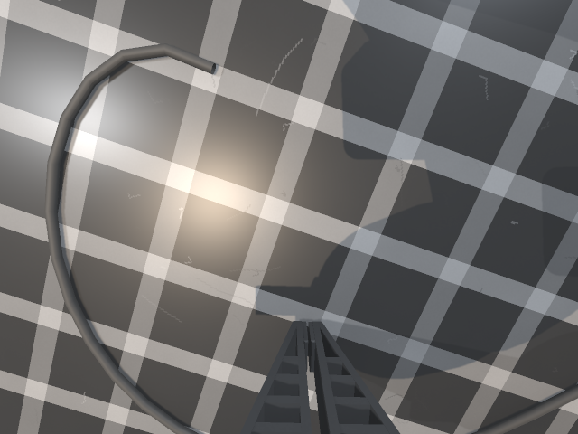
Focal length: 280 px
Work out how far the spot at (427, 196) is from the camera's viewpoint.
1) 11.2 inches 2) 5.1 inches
2) 5.1 inches
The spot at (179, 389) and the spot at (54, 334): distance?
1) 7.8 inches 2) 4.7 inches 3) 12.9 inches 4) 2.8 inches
4) 2.8 inches
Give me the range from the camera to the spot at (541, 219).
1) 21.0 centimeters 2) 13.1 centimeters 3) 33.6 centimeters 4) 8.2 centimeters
2) 13.1 centimeters
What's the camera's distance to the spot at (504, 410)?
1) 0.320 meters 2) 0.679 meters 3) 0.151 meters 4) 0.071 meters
3) 0.151 meters
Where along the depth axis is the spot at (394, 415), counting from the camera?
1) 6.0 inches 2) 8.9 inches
1) 6.0 inches
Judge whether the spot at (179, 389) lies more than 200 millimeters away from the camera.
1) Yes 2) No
2) No
